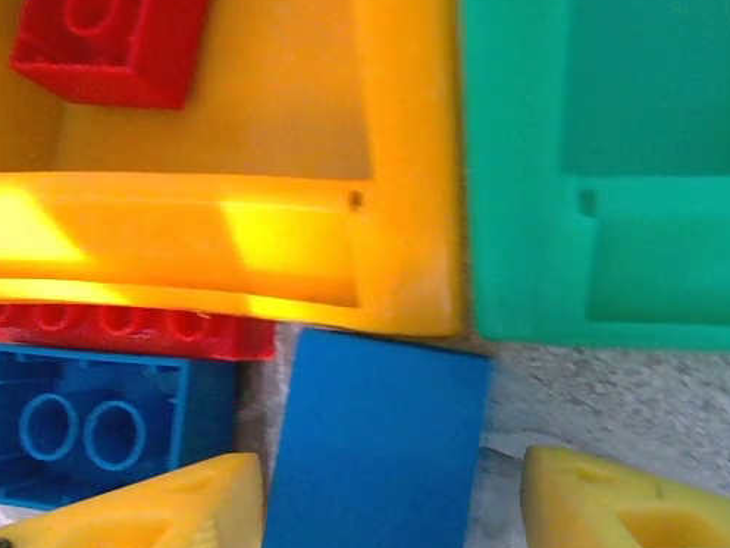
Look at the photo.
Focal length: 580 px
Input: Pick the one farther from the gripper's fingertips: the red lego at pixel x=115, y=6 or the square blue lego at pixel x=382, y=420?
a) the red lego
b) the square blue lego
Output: a)
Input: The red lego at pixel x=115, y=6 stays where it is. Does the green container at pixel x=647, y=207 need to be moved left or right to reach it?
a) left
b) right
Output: a)
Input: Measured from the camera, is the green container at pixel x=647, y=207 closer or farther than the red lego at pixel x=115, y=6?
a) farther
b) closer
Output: b)
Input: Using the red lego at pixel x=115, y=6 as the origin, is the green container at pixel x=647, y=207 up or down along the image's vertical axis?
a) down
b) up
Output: a)
